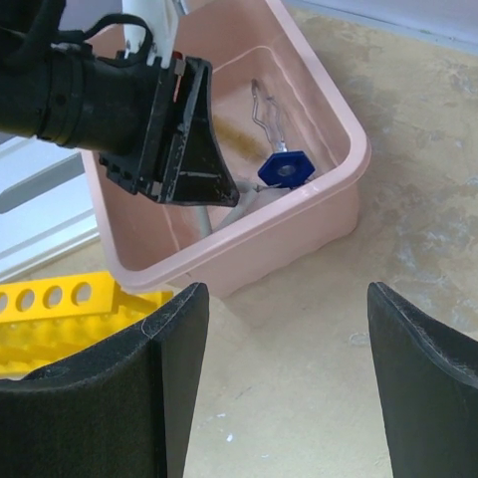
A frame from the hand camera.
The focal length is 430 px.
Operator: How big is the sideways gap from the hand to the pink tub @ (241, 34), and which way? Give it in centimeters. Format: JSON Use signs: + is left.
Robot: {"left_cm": 5.5}
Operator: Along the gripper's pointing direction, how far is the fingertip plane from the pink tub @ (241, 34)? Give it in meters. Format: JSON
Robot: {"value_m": 0.408}
